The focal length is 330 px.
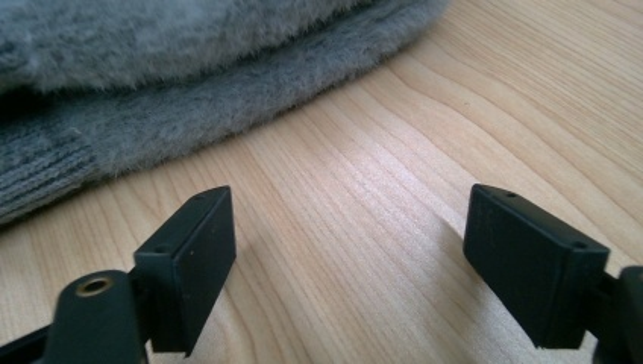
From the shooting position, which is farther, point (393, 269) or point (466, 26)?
point (466, 26)

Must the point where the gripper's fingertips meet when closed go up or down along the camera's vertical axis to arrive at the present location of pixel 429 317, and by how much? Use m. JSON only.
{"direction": "down", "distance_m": 0.033}

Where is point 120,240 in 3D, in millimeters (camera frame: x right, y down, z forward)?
(-65, 19, 107)

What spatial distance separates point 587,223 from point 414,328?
6.8 centimetres

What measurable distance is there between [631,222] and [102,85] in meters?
0.176

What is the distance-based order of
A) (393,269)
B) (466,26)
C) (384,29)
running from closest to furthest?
(393,269)
(384,29)
(466,26)

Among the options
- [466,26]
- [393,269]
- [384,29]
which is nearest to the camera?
[393,269]

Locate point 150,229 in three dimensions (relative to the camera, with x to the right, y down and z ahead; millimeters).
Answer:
(-56, 16, 109)

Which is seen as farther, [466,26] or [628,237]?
[466,26]

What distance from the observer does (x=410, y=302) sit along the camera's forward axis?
96mm

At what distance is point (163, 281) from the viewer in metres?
0.060

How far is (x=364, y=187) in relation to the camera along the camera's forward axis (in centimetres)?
11.5

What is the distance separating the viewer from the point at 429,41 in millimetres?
149

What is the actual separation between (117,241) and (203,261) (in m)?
0.055

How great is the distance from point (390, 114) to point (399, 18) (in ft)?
0.128

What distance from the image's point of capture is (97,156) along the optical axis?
0.108m

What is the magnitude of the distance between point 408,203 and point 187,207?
0.229 feet

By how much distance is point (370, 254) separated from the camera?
0.340ft

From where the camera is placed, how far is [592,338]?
3.07 inches

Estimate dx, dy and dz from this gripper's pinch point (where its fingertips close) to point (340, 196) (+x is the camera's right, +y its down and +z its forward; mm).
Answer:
(-2, -2, 1)

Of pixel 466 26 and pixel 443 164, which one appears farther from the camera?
pixel 466 26

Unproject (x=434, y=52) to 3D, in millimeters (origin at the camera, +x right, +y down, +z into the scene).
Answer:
(51, -58, 146)

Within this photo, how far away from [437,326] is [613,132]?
10.3 cm

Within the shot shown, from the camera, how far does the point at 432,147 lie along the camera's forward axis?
0.122m

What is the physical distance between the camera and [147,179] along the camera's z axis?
117mm

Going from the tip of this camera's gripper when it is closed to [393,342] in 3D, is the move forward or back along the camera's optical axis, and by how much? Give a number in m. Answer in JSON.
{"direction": "back", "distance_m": 0.021}

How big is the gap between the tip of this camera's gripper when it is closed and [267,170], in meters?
0.030
